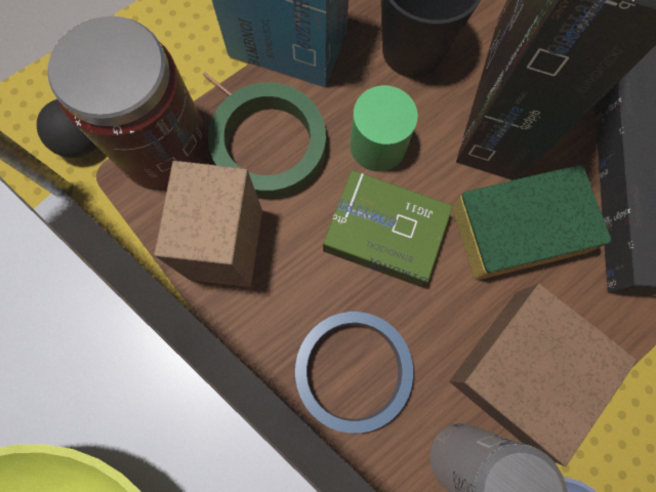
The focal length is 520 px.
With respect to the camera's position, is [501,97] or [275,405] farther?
[275,405]

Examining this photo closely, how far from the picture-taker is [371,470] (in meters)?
0.412

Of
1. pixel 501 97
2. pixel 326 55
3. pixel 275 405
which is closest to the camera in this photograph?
pixel 501 97

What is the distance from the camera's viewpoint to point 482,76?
48.7cm

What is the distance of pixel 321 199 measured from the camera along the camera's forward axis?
1.528 ft

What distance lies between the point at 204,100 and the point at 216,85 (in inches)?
0.74

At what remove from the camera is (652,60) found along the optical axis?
456 mm

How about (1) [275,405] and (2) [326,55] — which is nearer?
(1) [275,405]

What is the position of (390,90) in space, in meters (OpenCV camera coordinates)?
(0.051, -0.129, 0.427)

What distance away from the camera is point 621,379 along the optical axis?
381 millimetres

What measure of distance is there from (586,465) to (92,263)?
0.444 m

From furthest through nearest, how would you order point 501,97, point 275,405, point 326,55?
point 326,55 → point 275,405 → point 501,97

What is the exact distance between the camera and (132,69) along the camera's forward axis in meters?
0.348

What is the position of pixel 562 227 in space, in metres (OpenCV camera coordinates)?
(0.193, -0.016, 0.421)

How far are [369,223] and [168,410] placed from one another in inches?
9.58

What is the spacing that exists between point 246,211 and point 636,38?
0.873 ft

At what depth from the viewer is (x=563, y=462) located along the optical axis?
367mm

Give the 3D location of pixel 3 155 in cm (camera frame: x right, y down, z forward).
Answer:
(-23.3, -6.5, 37.5)

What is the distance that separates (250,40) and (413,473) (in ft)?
1.288

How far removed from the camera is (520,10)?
1.264 feet

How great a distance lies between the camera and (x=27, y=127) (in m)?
0.482

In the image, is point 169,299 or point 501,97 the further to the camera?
point 169,299

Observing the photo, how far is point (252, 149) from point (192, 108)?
7.8 cm
